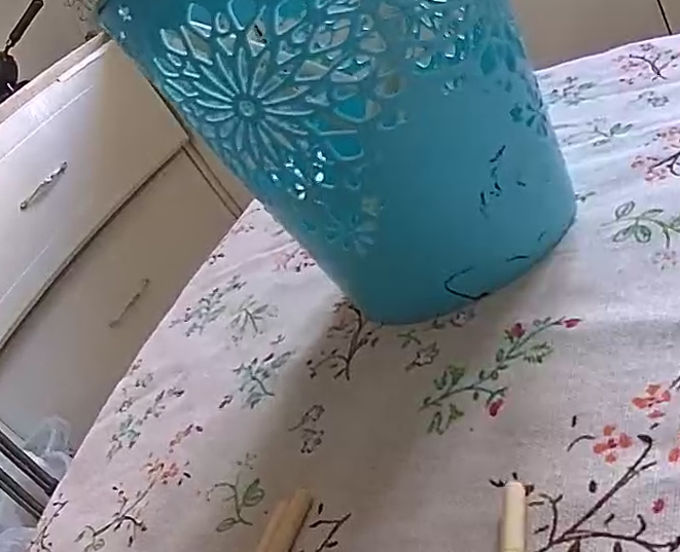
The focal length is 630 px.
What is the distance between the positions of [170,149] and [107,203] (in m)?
0.227

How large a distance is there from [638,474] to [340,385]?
121 mm

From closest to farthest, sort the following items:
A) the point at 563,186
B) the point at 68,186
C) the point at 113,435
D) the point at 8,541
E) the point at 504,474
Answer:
the point at 504,474
the point at 563,186
the point at 113,435
the point at 8,541
the point at 68,186

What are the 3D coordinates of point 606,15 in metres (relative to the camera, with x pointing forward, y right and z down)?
(0.942, 0.401, -0.464)

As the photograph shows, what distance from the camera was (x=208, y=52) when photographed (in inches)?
6.94

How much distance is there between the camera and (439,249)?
207mm

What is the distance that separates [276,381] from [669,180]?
17.1 centimetres

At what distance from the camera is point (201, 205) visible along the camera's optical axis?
1569 millimetres

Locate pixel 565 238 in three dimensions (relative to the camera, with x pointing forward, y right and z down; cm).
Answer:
(21.8, 7.9, -1.5)

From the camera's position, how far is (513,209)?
20.5 cm

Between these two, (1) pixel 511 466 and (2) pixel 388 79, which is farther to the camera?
(2) pixel 388 79

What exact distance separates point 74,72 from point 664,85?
1337 millimetres

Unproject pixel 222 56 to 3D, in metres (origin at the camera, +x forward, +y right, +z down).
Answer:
(0.175, -0.036, -0.065)

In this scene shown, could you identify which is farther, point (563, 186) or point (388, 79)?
point (563, 186)

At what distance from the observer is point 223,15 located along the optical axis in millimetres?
166

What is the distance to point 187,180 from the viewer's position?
5.064ft

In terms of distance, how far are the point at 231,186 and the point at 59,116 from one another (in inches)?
19.67

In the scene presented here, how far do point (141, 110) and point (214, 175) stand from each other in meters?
0.262

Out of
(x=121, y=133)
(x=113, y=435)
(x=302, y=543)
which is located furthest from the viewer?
(x=121, y=133)

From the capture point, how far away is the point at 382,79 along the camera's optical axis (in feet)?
0.580

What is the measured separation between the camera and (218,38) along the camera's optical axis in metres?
0.171

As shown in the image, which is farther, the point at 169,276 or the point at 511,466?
the point at 169,276

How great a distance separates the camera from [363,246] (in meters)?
0.211
